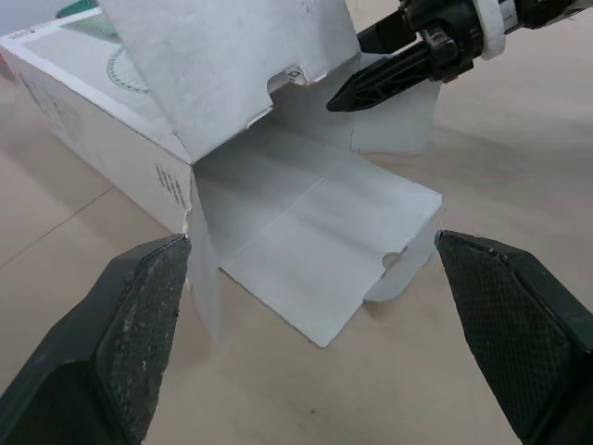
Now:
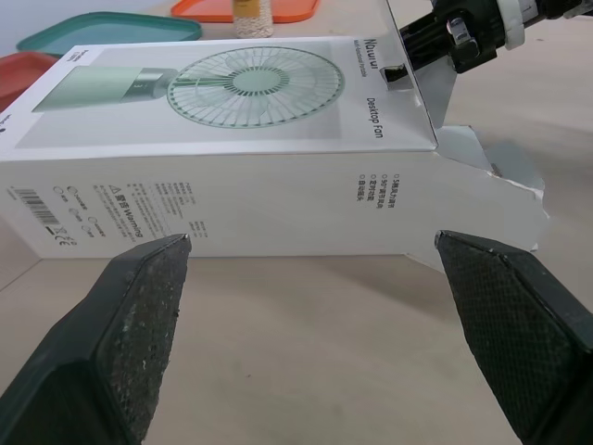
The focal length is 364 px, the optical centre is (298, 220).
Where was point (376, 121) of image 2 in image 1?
moved
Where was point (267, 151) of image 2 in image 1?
moved
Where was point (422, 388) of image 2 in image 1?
[408, 335]
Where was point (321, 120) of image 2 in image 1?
moved
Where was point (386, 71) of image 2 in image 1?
moved
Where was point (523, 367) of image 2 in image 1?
on the gripper
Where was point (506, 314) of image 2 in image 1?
on the gripper
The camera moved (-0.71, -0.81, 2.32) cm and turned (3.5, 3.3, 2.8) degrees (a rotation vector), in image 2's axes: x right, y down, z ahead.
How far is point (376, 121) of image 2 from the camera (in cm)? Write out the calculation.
Match in image 1: it moved, so can't triangulate
Depth by eye ≈ 19.0 cm
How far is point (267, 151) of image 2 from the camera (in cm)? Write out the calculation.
Match in image 1: it moved, so can't triangulate
Depth by eye ≈ 17.7 cm
